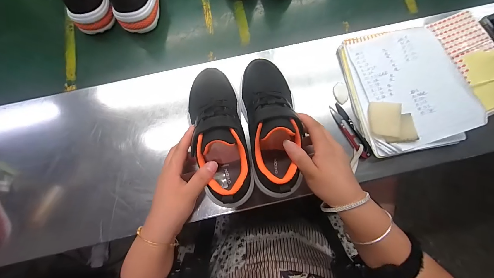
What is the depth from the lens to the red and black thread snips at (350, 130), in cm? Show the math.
Edges: (330, 106), (368, 157)
Physical span parallel to the image plane ≈ 10.6 cm
Span in pixels = √((368 - 330)² + (157 - 106)²) = 64 px
Focal length ≈ 230 px
Depth = focal length × physical span / span in pixels = 230 × 10.6 / 64 = 38.1 cm
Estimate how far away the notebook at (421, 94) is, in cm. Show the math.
Edges: (353, 112), (465, 80)
Physical span parallel to the image plane ≈ 19.1 cm
Span in pixels = √((465 - 353)² + (112 - 80)²) = 116 px
Depth = focal length × physical span / span in pixels = 230 × 19.1 / 116 = 37.9 cm
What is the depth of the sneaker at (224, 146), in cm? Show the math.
Edges: (202, 70), (231, 207)
Physical span parallel to the image plane ≈ 20.3 cm
Span in pixels = √((231 - 202)² + (207 - 70)²) = 140 px
Depth = focal length × physical span / span in pixels = 230 × 20.3 / 140 = 33.4 cm
